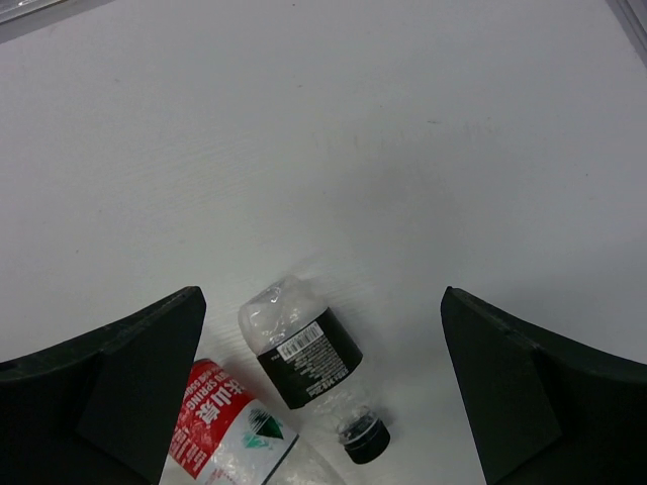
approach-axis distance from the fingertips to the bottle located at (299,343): 3.4 centimetres
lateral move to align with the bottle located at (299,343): left: 1.3 centimetres
